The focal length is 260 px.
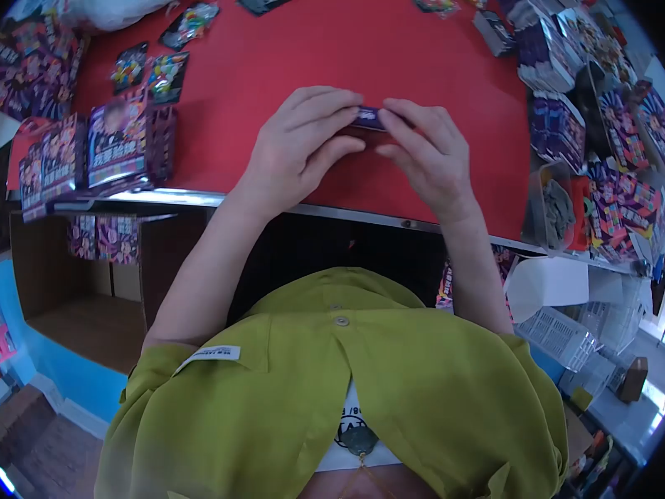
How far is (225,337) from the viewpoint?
175 mm

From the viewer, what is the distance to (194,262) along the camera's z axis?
238 mm

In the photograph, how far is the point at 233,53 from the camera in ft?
0.811

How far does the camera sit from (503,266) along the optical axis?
0.642 m

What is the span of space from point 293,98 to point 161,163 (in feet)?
0.609

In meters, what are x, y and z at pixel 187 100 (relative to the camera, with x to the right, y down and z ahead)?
(-0.186, -0.195, 0.251)

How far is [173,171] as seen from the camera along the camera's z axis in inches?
10.75

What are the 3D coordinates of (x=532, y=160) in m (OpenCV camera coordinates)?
(0.366, -0.159, 0.339)

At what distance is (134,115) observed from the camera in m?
0.177

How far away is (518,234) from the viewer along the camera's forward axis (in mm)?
342

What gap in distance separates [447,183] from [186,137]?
30.2cm

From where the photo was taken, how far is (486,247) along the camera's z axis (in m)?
0.256

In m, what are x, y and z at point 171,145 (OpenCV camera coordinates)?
(-0.198, -0.130, 0.253)

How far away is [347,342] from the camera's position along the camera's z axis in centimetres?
18.5
